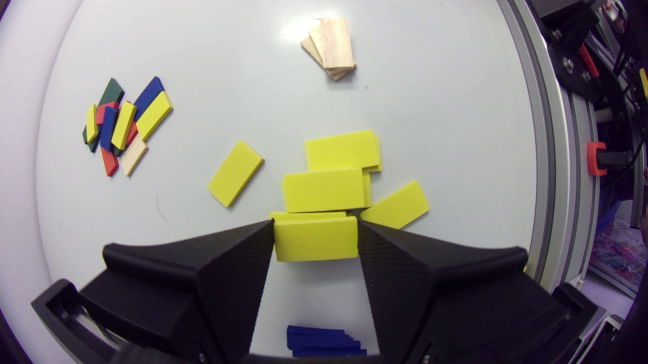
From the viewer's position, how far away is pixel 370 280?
10.8 centimetres

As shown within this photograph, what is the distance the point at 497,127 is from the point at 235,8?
9.23 inches

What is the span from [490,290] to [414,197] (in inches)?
3.45

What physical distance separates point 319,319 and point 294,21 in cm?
22.3

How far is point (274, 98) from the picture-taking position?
0.491 ft

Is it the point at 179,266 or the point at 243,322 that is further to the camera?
the point at 243,322

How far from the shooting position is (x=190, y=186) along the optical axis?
0.155m

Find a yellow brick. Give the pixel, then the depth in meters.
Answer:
(315, 242), 0.138 meters

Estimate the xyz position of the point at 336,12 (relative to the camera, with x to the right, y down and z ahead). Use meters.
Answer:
(0.017, -0.118, 0.148)

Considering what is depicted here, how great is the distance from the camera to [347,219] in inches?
5.40

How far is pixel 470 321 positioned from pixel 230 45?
210 millimetres

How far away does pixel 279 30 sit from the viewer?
0.152 metres

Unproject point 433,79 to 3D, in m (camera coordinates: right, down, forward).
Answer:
(0.083, -0.060, 0.137)

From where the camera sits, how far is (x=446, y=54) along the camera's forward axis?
13.6 centimetres

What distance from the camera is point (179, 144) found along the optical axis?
0.518ft

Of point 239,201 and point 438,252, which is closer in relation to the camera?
point 438,252

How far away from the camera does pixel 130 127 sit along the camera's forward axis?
160 millimetres

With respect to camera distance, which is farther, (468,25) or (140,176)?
(140,176)
